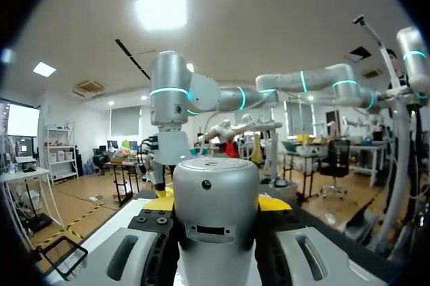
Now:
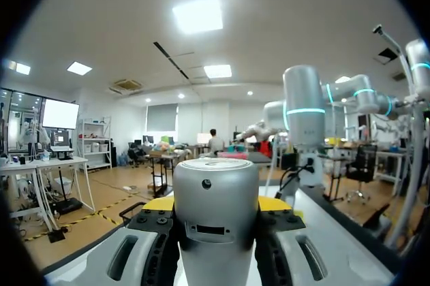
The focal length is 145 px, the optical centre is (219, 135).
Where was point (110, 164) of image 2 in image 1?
[76, 173]
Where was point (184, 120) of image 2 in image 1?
[147, 123]
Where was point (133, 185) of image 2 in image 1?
[100, 195]
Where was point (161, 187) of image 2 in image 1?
[126, 196]
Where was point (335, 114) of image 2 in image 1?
[302, 112]
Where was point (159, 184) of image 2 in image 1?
[123, 193]
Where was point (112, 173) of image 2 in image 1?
[79, 183]
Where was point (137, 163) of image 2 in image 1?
[103, 170]
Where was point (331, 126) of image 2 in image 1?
[298, 124]
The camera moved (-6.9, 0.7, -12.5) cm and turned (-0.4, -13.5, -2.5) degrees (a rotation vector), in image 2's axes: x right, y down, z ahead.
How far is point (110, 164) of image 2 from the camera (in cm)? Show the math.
In image 1: (76, 173)
Lens distortion: too large to triangulate
Depth by eye ≈ 368.2 cm
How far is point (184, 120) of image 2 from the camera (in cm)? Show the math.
In image 1: (147, 123)
Lens distortion: too large to triangulate
Depth by eye ≈ 520.4 cm
